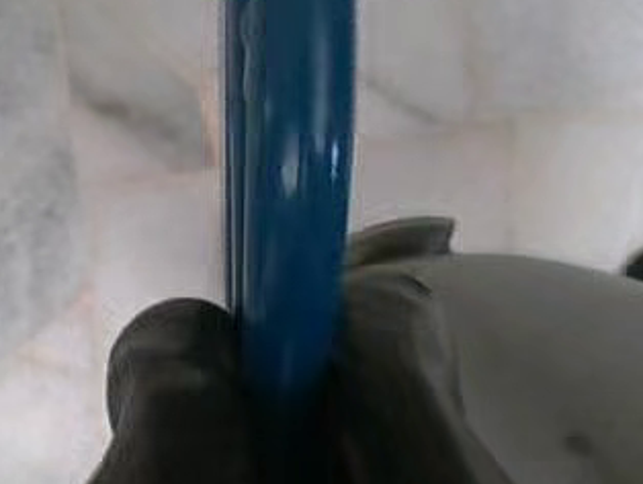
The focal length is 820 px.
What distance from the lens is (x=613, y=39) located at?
630 mm

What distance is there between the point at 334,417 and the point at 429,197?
559mm

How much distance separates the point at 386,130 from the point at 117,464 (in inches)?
22.11

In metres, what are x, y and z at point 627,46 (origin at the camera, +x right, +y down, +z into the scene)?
(0.215, -0.137, 0.632)

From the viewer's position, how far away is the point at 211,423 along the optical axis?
0.066 meters

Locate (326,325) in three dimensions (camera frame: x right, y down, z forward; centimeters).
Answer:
(0.0, 0.7, 7.3)

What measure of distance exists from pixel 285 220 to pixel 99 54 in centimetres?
55.8

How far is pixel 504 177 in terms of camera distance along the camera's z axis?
2.057 feet

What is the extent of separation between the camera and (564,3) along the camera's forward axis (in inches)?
24.53

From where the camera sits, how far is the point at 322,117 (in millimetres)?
69

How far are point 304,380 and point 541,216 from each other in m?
0.584

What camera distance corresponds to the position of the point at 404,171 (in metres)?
0.618

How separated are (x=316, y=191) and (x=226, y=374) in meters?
0.018

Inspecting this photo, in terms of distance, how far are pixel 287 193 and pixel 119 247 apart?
55.3 cm

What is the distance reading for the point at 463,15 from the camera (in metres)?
0.614

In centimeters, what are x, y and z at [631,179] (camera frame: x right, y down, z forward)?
(22.4, -4.3, 64.0)

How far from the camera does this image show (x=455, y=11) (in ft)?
2.012

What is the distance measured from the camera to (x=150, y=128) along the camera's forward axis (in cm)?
59.8

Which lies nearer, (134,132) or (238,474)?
(238,474)

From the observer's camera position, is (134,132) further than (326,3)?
Yes
